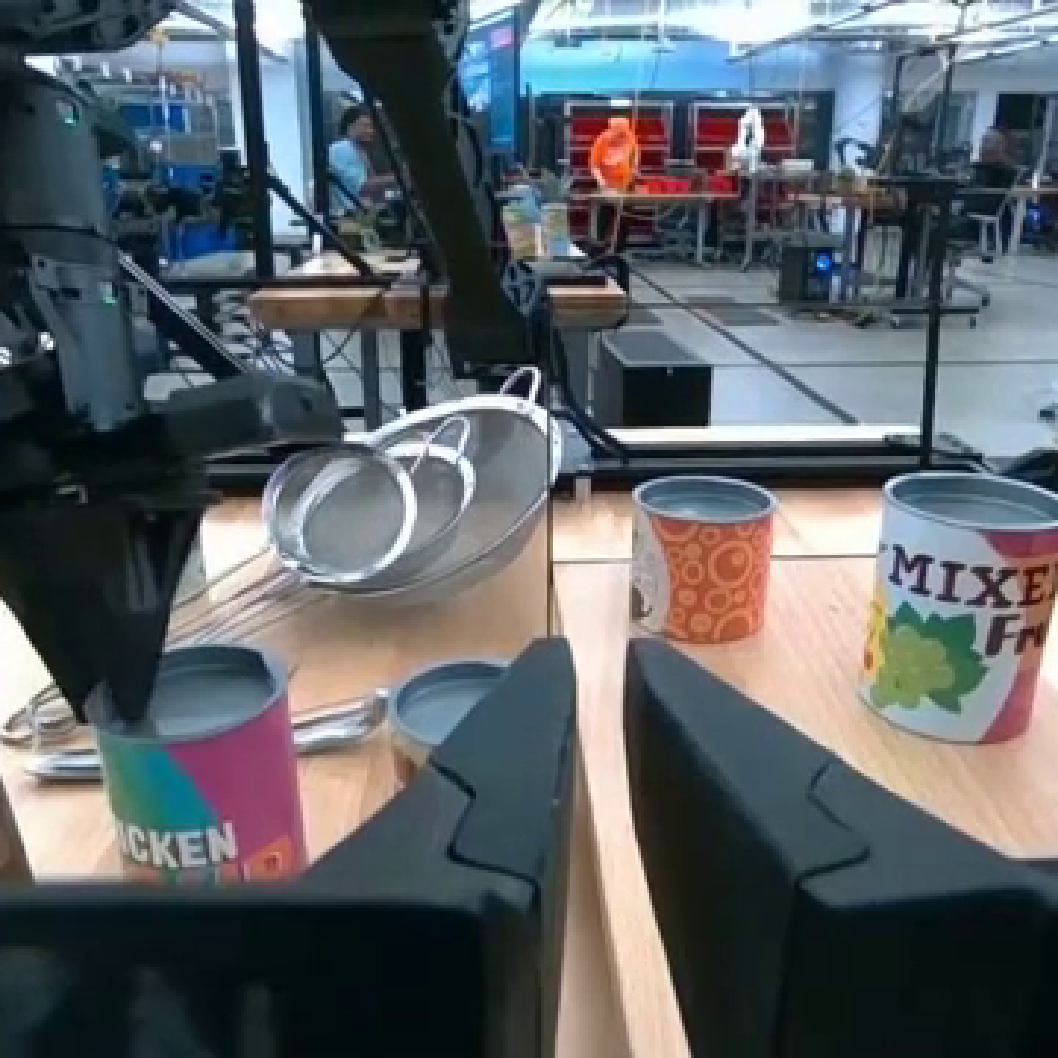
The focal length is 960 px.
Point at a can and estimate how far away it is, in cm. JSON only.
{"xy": [977, 527], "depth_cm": 32.1}
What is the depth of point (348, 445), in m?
0.558
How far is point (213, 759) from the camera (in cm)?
29.6
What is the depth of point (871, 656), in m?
0.364
